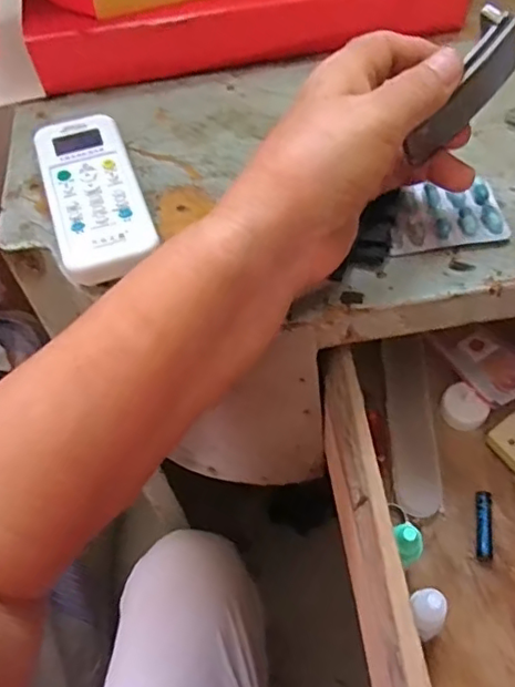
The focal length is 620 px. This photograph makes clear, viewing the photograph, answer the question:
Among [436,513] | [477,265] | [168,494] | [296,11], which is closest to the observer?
[477,265]

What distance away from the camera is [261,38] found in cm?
44.2

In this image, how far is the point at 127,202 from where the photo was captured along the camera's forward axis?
0.346 m

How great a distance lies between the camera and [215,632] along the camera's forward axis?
21.14 inches

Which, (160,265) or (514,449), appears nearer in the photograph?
(160,265)

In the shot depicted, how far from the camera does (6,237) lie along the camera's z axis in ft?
1.199

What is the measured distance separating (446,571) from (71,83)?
40.0 cm

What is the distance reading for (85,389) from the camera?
0.261 metres

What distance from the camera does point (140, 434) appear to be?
0.915 ft

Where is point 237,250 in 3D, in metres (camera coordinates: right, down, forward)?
(-0.007, -0.036, 0.255)

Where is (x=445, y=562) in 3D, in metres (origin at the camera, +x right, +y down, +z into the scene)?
(0.114, 0.133, 0.357)

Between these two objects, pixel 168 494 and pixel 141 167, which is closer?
pixel 141 167

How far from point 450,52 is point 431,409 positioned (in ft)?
0.710

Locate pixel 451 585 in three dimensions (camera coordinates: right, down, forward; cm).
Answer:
(11.6, 14.4, 34.9)

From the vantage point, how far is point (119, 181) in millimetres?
358

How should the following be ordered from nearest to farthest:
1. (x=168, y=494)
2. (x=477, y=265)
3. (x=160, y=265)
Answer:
(x=160, y=265) < (x=477, y=265) < (x=168, y=494)

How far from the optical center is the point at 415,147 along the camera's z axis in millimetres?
301

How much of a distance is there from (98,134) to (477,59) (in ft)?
0.709

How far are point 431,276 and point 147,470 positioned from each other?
173 millimetres

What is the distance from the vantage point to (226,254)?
0.255 m

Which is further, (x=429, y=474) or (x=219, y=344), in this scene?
(x=429, y=474)

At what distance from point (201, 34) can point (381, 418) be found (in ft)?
0.916

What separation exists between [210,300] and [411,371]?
0.207 metres
